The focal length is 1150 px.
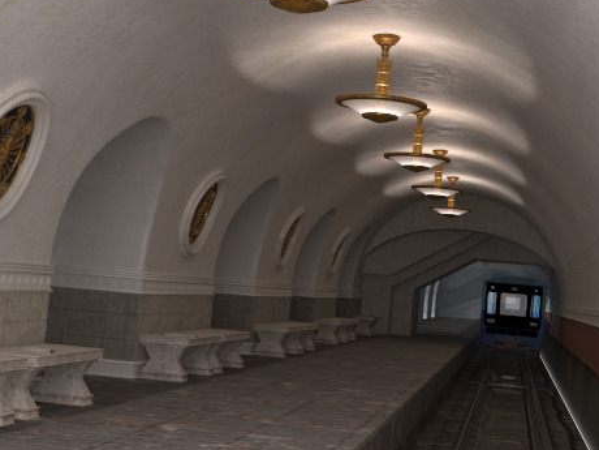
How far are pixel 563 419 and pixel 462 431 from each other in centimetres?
546

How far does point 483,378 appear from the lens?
29.9 metres

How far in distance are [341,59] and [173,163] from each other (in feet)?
7.63

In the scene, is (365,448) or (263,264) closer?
(365,448)

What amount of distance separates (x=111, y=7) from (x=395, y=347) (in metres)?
17.7

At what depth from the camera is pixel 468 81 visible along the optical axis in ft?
46.5

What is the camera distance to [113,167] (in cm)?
1335

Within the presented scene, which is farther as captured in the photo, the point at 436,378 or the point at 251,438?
the point at 436,378

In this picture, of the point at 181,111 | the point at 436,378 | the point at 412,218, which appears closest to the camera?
the point at 181,111

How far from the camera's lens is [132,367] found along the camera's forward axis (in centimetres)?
1351

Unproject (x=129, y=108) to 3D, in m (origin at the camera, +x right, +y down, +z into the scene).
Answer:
(-1.65, -1.13, 11.24)

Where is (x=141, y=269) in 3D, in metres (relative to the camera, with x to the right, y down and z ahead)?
(-1.84, 0.51, 13.58)

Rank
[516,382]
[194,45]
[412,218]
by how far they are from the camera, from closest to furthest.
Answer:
1. [194,45]
2. [412,218]
3. [516,382]

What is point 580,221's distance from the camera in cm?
1768

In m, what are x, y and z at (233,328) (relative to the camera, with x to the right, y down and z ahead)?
(-1.10, 1.72, 19.47)

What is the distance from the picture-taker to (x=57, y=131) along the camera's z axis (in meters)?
10.1

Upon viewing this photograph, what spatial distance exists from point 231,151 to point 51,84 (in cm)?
562

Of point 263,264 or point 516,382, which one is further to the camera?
point 516,382

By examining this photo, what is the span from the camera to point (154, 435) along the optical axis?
898cm

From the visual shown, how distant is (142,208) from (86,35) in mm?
4349

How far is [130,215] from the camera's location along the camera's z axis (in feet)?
44.6

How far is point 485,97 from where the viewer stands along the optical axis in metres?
14.8

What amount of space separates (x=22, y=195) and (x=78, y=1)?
6.52 feet
